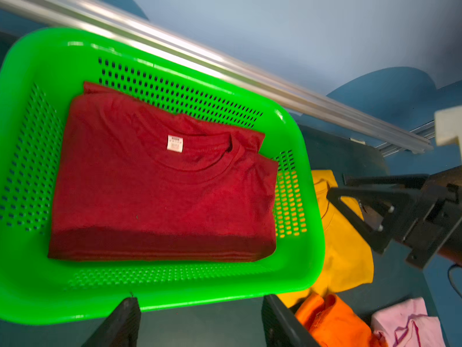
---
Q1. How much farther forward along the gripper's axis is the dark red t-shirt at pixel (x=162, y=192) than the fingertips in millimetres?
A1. 162

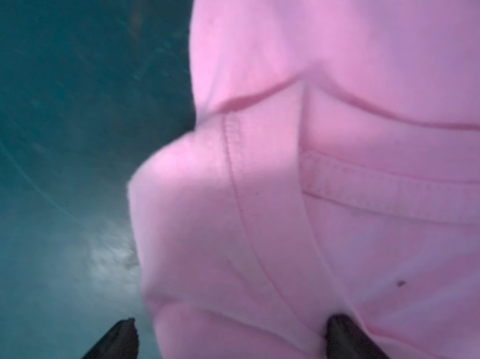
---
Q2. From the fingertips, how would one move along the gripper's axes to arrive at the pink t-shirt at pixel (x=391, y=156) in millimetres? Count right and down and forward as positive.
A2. 54, -63, 17

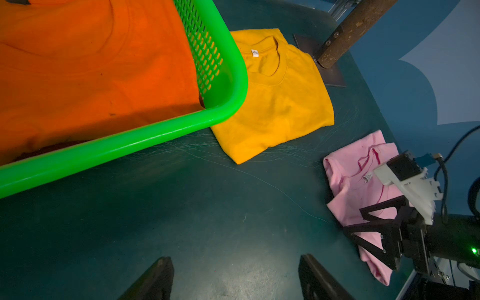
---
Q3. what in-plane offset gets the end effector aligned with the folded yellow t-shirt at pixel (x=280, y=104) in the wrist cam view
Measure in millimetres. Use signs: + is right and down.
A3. 78, -27

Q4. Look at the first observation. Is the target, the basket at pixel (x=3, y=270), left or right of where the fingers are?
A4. left

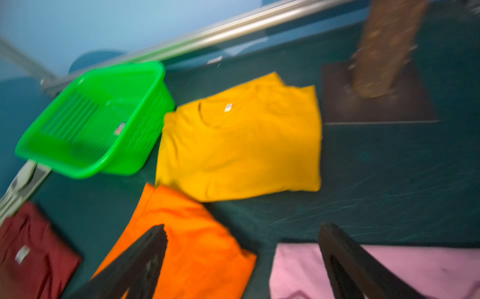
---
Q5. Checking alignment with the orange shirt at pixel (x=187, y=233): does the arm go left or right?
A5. left

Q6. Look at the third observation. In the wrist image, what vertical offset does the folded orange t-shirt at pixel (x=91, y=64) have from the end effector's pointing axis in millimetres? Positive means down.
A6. -89

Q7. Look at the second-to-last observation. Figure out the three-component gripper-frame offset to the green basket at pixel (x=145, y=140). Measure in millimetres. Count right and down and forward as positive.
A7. -71, -40, 57

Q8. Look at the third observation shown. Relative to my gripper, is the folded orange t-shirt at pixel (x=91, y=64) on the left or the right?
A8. left

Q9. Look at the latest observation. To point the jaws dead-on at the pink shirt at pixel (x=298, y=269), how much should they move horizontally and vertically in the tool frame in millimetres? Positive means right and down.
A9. 73, 134

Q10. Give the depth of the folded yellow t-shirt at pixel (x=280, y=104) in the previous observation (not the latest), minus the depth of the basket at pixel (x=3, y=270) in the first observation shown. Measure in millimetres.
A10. 170

